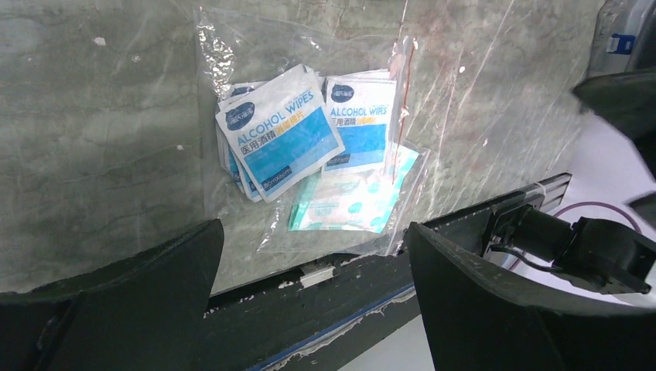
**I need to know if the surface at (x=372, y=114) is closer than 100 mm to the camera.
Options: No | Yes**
No

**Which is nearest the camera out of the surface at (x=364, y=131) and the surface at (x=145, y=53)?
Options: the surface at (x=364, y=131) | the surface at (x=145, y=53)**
the surface at (x=145, y=53)

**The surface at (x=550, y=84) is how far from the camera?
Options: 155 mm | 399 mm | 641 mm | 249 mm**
399 mm

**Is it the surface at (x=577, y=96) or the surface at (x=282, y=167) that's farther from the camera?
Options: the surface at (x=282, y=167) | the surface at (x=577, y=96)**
the surface at (x=577, y=96)

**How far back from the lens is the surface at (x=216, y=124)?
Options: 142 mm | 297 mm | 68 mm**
142 mm

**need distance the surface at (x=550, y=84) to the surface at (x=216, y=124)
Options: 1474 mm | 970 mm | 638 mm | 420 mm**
420 mm

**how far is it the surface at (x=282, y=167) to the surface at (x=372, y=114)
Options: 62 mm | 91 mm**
62 mm

